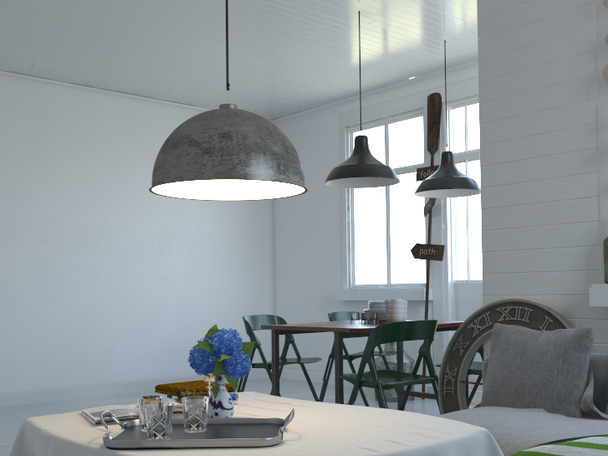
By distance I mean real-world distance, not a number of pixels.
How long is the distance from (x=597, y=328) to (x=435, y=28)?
371 centimetres

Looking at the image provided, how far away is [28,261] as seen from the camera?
8.30 metres

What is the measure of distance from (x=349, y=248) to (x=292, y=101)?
2.06 meters

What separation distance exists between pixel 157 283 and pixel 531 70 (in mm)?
5824

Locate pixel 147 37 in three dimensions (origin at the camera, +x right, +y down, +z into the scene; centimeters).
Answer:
(-150, -183, 727)

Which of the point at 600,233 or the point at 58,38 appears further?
the point at 58,38

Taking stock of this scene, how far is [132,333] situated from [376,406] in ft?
10.7

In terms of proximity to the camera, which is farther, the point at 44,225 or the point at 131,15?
the point at 44,225

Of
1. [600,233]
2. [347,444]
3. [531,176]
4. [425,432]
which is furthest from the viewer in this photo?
[531,176]

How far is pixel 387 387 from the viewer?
504 cm

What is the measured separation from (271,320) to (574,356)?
364 centimetres

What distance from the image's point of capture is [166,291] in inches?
371

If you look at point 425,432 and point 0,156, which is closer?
point 425,432

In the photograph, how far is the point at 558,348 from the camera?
3976 mm

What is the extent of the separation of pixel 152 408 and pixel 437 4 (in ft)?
16.9

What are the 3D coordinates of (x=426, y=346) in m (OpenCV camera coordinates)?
(0.91, 0.88, 5.46)

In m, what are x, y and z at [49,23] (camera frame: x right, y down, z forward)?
(-2.31, -1.85, 6.89)

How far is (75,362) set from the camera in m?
8.56

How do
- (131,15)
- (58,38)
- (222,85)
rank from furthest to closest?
(222,85)
(58,38)
(131,15)

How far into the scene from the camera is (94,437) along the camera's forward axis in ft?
8.29

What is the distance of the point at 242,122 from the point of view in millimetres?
2670

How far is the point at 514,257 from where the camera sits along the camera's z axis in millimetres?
4899

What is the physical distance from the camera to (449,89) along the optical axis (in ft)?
27.4
